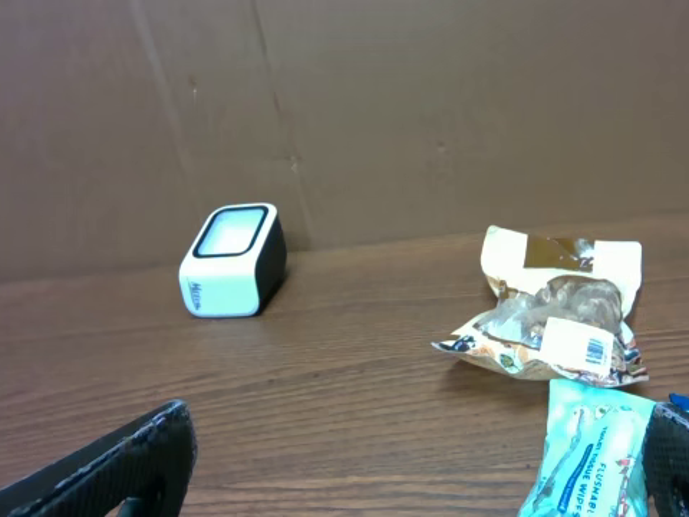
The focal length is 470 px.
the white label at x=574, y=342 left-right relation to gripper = right
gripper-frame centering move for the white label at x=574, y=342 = 11.7 centimeters right, 13.1 centimeters down
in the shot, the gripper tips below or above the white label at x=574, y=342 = below
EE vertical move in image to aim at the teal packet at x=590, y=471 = down
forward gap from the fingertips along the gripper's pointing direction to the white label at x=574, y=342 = 21.8 centimeters
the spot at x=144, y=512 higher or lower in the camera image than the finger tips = lower
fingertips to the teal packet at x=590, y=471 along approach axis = 10.5 centimeters
